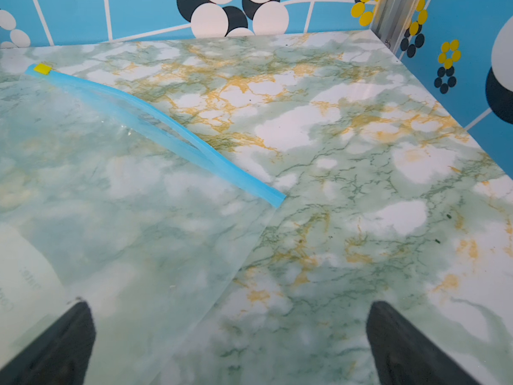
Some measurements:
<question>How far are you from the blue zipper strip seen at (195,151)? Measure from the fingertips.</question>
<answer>16.3 cm from the fingertips.</answer>
